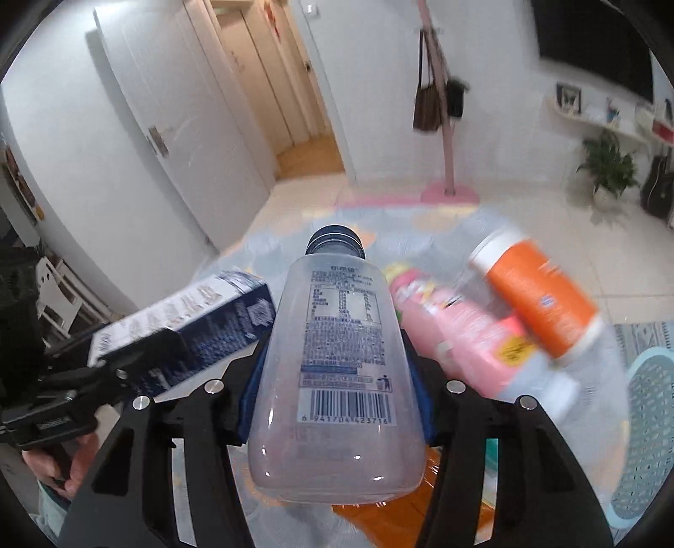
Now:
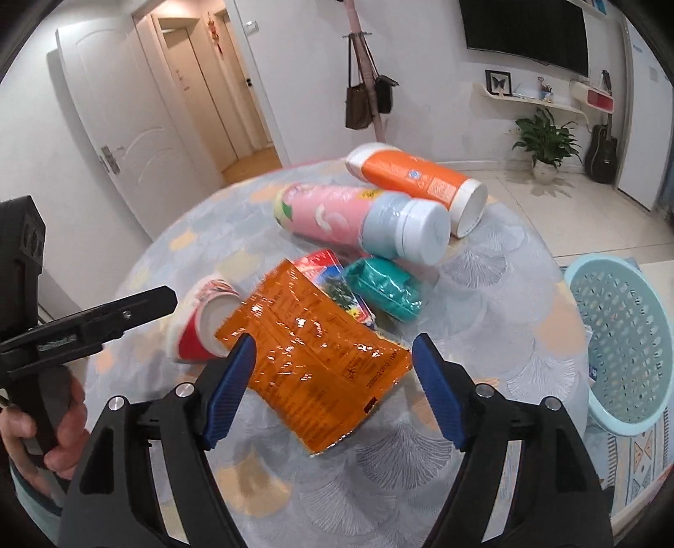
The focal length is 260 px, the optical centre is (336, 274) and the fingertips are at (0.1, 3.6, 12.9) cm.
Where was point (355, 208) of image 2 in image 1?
[493, 367]
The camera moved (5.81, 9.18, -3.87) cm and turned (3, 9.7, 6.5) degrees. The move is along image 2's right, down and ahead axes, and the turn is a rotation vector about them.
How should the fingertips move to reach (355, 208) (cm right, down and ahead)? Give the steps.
Same point in image 1: (493, 367)
Lens distortion: too large to triangulate
Depth ≈ 16.4 cm
Right of the camera = (x − centre x) × depth / focal length = (355 − 336) × 16.4 / 260 = 1.2 cm
Down from the camera = (y − centre y) × depth / focal length = (208 − 274) × 16.4 / 260 = -4.2 cm
Offset = (right, down, depth) − fingertips = (1.2, -4.2, 16.4) − (0.1, 3.6, 12.9) = (1.1, -7.8, 3.5) cm
Is that point where the fingertips would close? no
